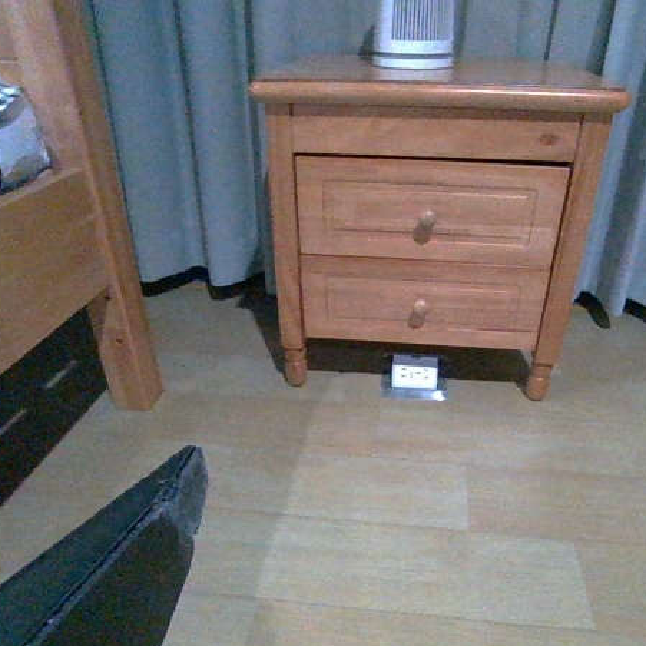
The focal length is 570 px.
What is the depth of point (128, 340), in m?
0.828
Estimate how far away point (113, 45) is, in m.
0.958
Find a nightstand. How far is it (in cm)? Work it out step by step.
Position in the image: (434, 189)
Edges: (272, 214), (585, 233)
Apparent span = sqrt((585 - 272)^2 + (233 - 214)^2) = 314 px
Physical span ≈ 43.6 cm
Distance = focal length * physical span / apparent span = 570 * 43.6 / 314 = 79.1 cm
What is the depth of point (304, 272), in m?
0.866
